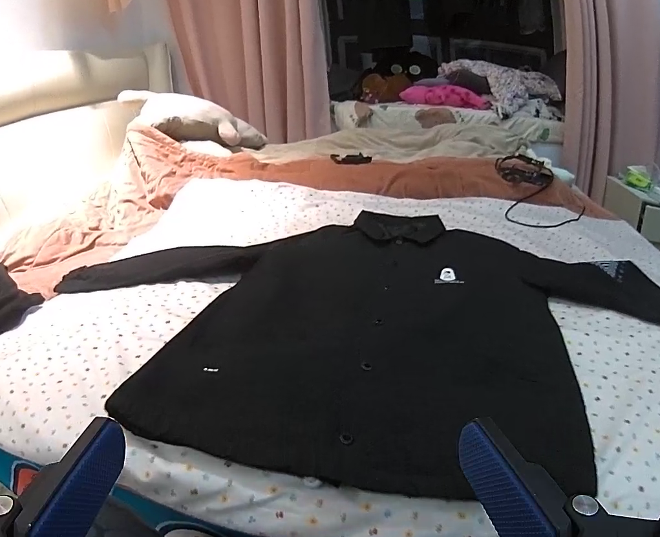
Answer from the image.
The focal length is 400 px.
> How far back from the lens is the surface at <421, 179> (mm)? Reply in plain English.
1088 mm or so.
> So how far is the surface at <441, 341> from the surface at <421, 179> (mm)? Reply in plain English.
roughly 695 mm
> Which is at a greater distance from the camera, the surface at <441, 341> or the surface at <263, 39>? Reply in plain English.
the surface at <263, 39>
